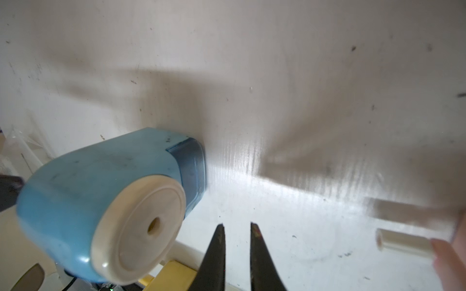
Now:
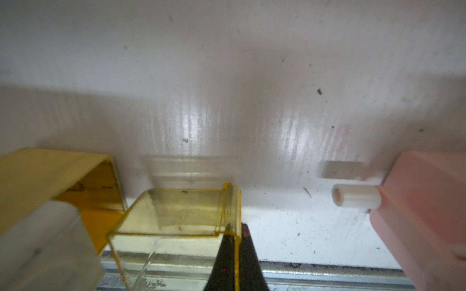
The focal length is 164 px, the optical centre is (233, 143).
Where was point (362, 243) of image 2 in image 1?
out of view
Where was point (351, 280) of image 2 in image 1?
out of view
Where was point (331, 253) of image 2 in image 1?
out of view
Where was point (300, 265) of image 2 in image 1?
out of view
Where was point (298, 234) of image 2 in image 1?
out of view
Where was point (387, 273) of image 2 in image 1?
out of view
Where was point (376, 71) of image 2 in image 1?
out of view
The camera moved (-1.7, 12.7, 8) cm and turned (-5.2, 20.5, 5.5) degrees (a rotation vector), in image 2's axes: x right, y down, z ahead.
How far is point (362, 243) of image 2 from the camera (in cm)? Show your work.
In image 1: out of view, so can't triangulate
Depth: about 12.5 cm
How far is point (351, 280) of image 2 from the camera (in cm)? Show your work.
In image 1: out of view, so can't triangulate
Depth: about 14.2 cm
